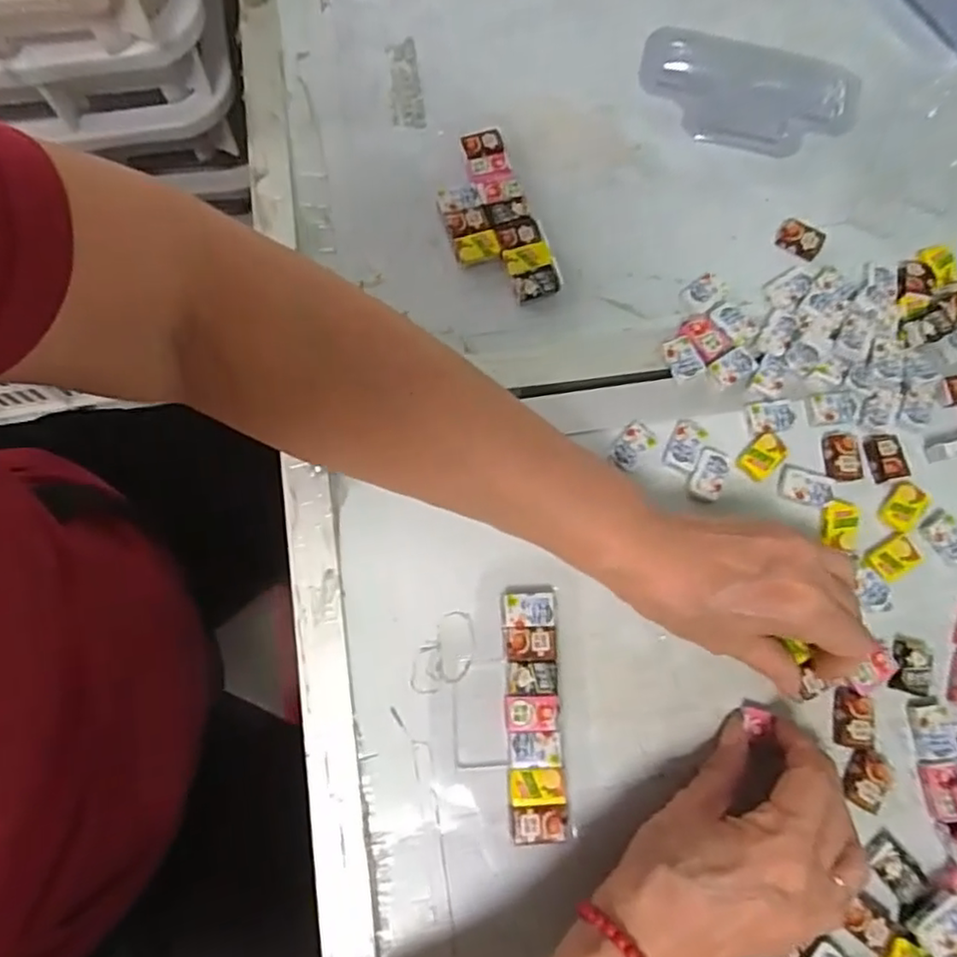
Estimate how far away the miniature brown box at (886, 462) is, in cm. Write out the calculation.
Edge pixels: (874, 433), (890, 481)
Real size ≈ 2.8 cm
Apparent size = √((890 − 874)² + (481 − 433)²) = 51 px
Focal length ≈ 650 px
Depth = focal length × real size ÷ apparent size = 650 × 2.8 ÷ 51 = 35.7 cm
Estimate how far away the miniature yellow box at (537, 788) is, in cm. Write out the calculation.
Edge pixels: (508, 788), (566, 789)
Real size ≈ 2.8 cm
Apparent size = √((566 − 508)² + (789 − 788)²) = 58 px
Depth = focal length × real size ÷ apparent size = 650 × 2.8 ÷ 58 = 31.4 cm
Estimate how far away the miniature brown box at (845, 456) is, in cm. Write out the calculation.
Edge pixels: (842, 431), (842, 482)
Real size ≈ 2.7 cm
Apparent size = 482 − 431 = 51 px
Depth = focal length × real size ÷ apparent size = 650 × 2.7 ÷ 51 = 34.4 cm
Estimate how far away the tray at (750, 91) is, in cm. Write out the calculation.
Edge pixels: (639, 72), (854, 121)
Real size ≈ 14.2 cm
Apparent size = √((854 − 639)² + (121 − 72)²) = 221 px
Depth = focal length × real size ÷ apparent size = 650 × 14.2 ÷ 221 = 41.8 cm
